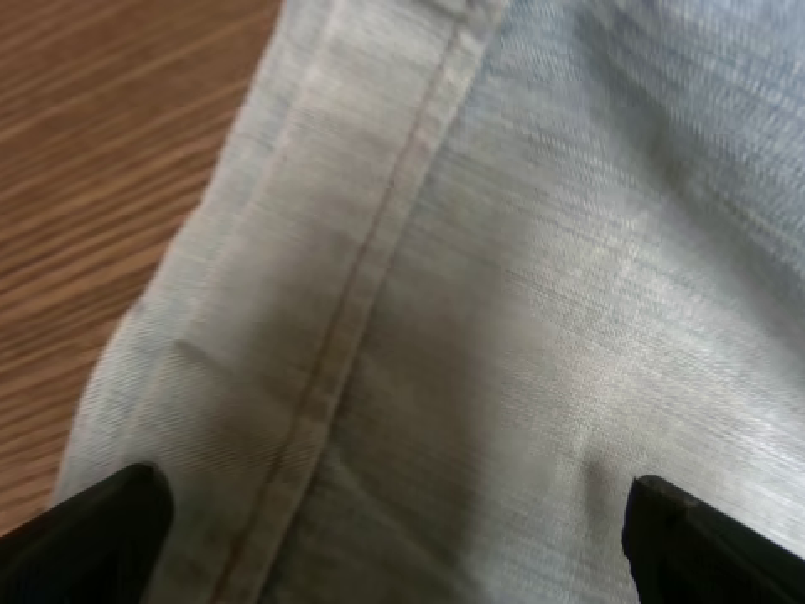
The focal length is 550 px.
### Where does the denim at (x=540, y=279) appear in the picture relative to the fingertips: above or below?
above

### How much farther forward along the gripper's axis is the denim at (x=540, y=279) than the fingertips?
4.7 centimeters

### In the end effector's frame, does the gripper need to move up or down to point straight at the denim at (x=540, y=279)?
up

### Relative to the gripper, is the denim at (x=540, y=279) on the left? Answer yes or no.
no

